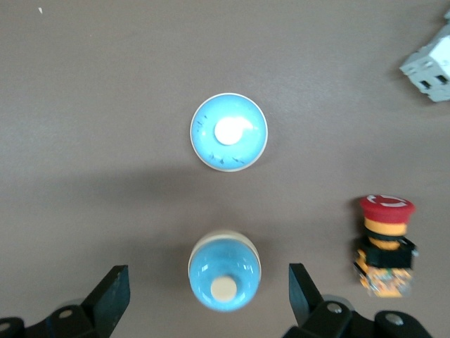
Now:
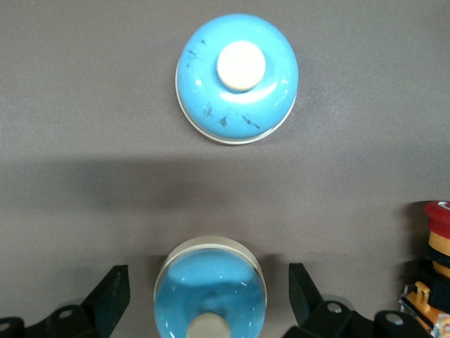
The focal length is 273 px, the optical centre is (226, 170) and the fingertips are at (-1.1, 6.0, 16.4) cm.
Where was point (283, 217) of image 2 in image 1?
[268, 214]
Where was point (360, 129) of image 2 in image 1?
[314, 153]
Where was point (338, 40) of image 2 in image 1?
[295, 97]
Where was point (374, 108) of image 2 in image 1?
[322, 138]
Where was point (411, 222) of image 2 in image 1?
[354, 210]
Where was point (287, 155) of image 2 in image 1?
[266, 174]
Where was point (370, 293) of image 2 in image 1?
[331, 261]
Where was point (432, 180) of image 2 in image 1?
[365, 182]
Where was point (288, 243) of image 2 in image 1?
[273, 231]
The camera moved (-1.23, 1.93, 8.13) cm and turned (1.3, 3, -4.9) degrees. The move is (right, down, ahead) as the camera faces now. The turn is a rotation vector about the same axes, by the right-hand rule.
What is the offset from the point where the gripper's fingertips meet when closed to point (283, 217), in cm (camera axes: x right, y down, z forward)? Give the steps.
Same point in image 1: (268, 214)
Lens distortion: small
Corrected for the turn = (268, 214) rotated by (-1.3, -3, 4.9) degrees = (249, 223)
Disparity in x = 249 - 283 = -34 px
Pixels from centre = 249 - 226 = 23 px
Depth = (focal length × move right - pixels from centre × move ahead) / disparity = (273 × (-1.23) - 23 × 8.13) / (-34) = (-335.79 - 186.99) / (-34) = -522.78 / (-34) = 15.4 cm
Right of the camera = (x - centre x) × depth / focal length = (283 - 226) × 15.4 / 273 = 3.2 cm
Down from the camera = (y - centre y) × depth / focal length = (217 - 170) × 15.4 / 273 = 2.7 cm
From the fingertips = (right, down, depth) - fingertips = (3.2, 2.7, 15.4) - (-1.1, 6.0, 16.4) = (4.3, -3.3, -1.0) cm
Between the fingers? no
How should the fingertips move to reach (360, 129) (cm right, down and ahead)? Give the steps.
Same point in image 1: (314, 153)
Lens distortion: small
Corrected for the turn = (314, 153) rotated by (-1.3, -3, 4.9) degrees = (299, 166)
Disparity in x = 299 - 360 = -61 px
Pixels from centre = 299 - 226 = 73 px
Depth = (focal length × move right - pixels from centre × move ahead) / disparity = (273 × (-1.23) - 73 × 8.13) / (-61) = (-335.79 - 593.49) / (-61) = -929.28 / (-61) = 15.2 cm
Right of the camera = (x - centre x) × depth / focal length = (360 - 226) × 15.2 / 273 = 7.5 cm
Down from the camera = (y - centre y) × depth / focal length = (129 - 170) × 15.2 / 273 = -2.3 cm
From the fingertips = (right, down, depth) - fingertips = (7.5, -2.3, 15.2) - (-1.1, 6.0, 16.4) = (8.6, -8.3, -1.2) cm
Between the fingers? no
